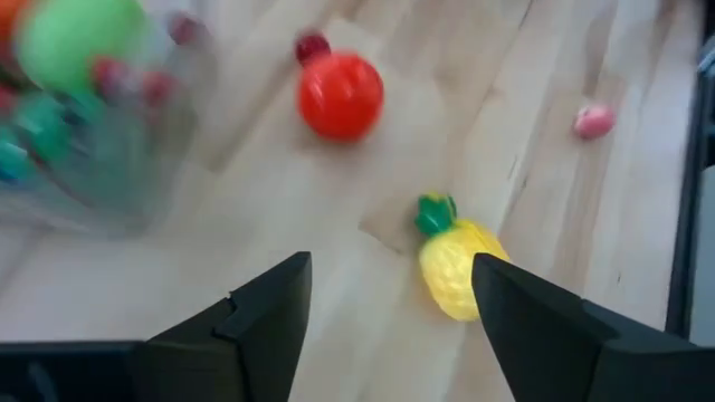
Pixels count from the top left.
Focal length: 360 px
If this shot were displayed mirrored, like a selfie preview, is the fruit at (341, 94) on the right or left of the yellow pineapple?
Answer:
right
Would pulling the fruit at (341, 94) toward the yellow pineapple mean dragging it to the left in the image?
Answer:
no
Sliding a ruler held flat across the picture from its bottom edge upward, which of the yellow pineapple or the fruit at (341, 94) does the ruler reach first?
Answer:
the yellow pineapple
